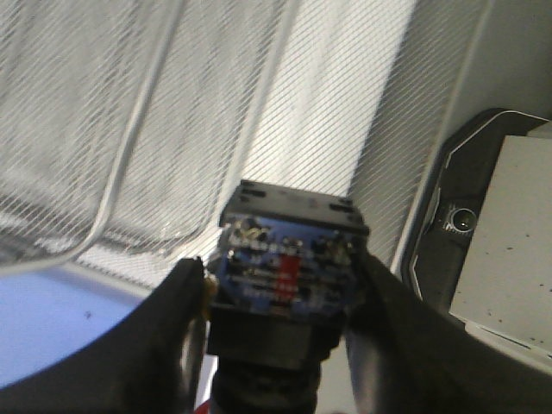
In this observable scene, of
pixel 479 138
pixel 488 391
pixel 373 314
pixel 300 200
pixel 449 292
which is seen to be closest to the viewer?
pixel 488 391

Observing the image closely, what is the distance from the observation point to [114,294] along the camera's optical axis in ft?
1.165

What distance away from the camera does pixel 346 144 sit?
33.6cm

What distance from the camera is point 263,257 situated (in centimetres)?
10.5

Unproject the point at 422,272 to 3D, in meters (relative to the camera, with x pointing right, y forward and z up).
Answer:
(0.312, 0.912, -0.182)

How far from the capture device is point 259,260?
10.5cm

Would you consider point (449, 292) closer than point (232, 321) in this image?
No

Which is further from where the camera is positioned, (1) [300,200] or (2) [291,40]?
(2) [291,40]

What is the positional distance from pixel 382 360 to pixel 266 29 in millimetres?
308

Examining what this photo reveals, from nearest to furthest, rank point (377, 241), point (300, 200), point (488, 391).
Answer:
point (488, 391) → point (300, 200) → point (377, 241)

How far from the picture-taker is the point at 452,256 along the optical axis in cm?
88.1

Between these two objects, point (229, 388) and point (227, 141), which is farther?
point (227, 141)

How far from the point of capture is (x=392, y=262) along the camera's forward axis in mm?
323

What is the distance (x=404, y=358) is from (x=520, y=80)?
0.866 m

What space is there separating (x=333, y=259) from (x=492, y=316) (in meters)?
0.786

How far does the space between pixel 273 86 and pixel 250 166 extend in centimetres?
6.7

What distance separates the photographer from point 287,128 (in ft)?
1.126

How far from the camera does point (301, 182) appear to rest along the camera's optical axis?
341mm

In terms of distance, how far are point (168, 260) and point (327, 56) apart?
0.212 metres

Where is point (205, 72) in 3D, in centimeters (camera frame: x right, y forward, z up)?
(-5.8, 34.8, 9.5)

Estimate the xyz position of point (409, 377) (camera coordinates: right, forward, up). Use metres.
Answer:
(0.023, 0.073, -0.032)

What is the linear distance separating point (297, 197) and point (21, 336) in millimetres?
353

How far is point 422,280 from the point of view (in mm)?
910
